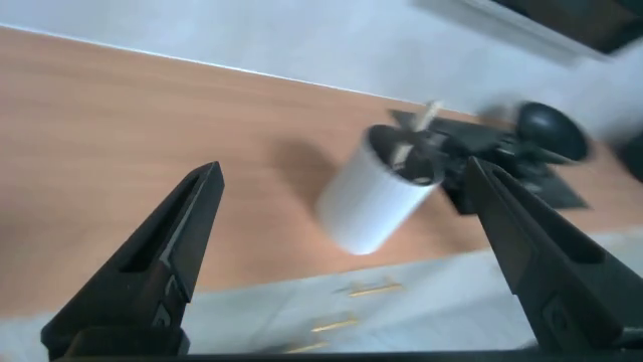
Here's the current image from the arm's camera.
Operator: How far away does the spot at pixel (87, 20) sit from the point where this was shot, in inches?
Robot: Roughly 25.6 inches
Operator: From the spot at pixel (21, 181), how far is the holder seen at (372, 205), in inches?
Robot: Roughly 19.4 inches
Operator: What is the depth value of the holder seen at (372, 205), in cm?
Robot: Roughly 52.5 centimetres
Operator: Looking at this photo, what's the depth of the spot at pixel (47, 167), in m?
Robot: Roughly 0.452 metres
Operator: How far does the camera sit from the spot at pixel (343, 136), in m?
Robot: Roughly 0.836 metres
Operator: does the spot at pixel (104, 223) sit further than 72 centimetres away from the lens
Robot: No
